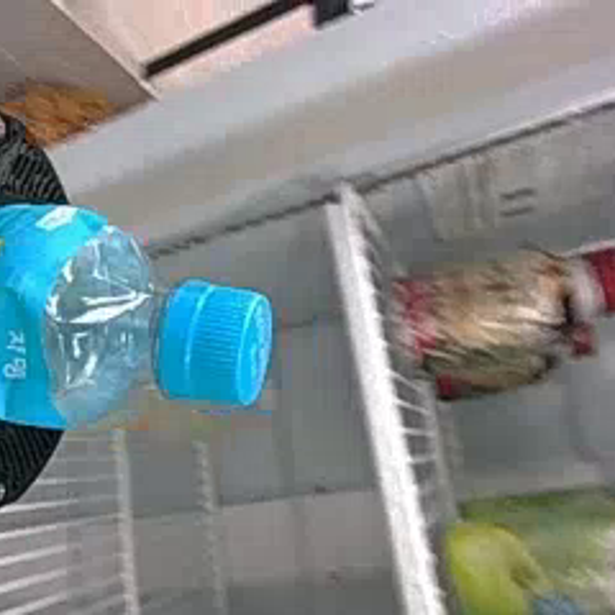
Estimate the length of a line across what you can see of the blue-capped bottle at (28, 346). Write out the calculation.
Actual span: about 5.8 cm
Opposite edges: (26, 423), (32, 205)
Span in the image = sqrt((32 - 26)^2 + (423 - 205)^2) = 218 px
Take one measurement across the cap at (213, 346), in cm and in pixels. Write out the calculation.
Actual span: about 2.8 cm
Opposite edges: (206, 400), (222, 289)
Span in the image = sqrt((222 - 206)^2 + (400 - 289)^2) = 112 px
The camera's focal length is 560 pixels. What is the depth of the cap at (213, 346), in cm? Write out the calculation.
Depth = focal length * actual span / span in the image = 560 * 2.8 / 112 = 14.0 cm
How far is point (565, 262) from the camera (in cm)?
30.8
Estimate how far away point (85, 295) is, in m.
0.143
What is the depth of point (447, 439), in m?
0.574
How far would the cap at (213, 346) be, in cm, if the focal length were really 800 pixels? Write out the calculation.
Depth = focal length * actual span / span in the image = 800 * 2.8 / 112 = 20.0 cm
